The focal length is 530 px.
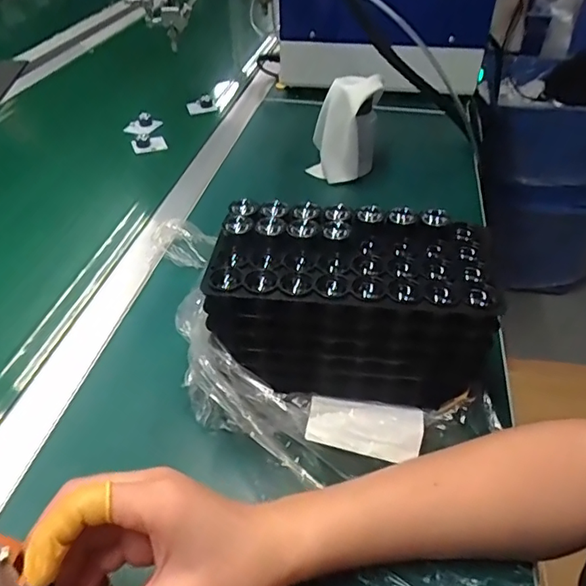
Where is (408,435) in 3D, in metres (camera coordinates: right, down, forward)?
(0.080, 0.098, 0.363)

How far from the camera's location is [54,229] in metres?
0.94

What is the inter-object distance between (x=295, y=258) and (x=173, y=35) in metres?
0.50

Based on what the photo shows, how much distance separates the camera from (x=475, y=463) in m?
0.32

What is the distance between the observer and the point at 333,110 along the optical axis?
25.40 inches

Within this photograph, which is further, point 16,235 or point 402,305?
point 16,235

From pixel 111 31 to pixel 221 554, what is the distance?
1.13 meters

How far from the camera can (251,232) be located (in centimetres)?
37.1

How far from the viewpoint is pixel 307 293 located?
0.34 meters

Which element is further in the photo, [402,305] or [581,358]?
[581,358]

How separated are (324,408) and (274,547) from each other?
0.11m

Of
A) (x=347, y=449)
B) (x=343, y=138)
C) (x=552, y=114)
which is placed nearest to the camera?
(x=347, y=449)

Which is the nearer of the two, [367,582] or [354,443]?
[367,582]

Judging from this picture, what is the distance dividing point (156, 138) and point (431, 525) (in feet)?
2.18

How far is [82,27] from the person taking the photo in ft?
3.64

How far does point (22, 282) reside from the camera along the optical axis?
927 mm

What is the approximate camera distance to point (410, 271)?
1.166 feet

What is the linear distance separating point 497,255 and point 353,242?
3.893 ft

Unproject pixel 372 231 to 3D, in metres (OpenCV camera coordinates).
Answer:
(0.058, -0.044, 0.381)

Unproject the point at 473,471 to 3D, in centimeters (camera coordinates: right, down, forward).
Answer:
(10.9, 10.8, 31.8)

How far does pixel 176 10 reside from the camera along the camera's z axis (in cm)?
69.5

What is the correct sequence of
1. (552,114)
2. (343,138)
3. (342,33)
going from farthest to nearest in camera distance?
(552,114), (342,33), (343,138)

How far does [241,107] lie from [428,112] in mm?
346
